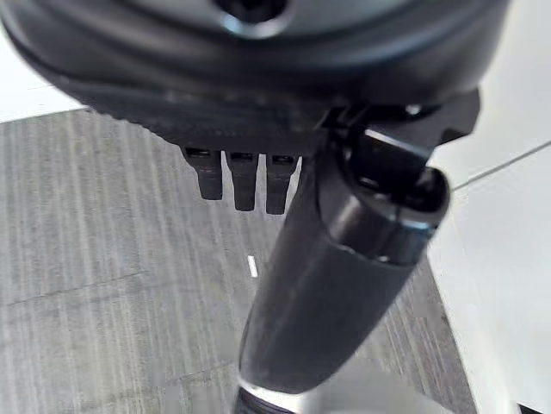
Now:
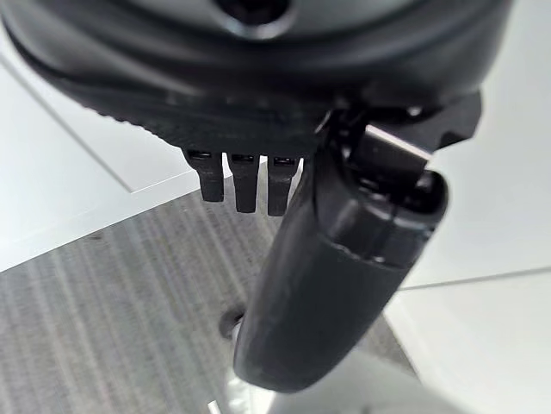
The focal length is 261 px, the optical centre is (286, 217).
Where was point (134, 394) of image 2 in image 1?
[196, 240]
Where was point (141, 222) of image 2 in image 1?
hidden
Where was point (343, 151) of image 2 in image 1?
on the gripper
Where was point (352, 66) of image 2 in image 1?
on the gripper
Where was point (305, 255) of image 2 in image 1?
on the gripper
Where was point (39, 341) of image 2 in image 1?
[124, 178]
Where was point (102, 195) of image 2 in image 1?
hidden
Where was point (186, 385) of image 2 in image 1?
[240, 244]
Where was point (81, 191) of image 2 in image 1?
hidden
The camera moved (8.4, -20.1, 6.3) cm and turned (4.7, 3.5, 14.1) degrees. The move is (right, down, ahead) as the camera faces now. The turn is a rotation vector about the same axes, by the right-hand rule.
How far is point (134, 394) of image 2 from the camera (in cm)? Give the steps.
Same point in image 1: (196, 240)
Lens distortion: small
Corrected for the turn = (196, 240) rotated by (-4.7, -3.5, -14.1) degrees = (188, 287)
Disparity in y = 287 - 394 = -107 px
Pixels from centre = 287 - 217 = 70 px
Depth = (focal length · move down - pixels from centre · move ahead) / disparity = (261 · (-20.1) - 70 · 6.3) / (-107) = (-5246.1 - 441) / (-107) = -5687.1 / (-107) = 53.2 cm
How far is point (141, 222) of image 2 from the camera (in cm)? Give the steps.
Same point in image 1: hidden, so can't triangulate
Depth ≈ 63.1 cm
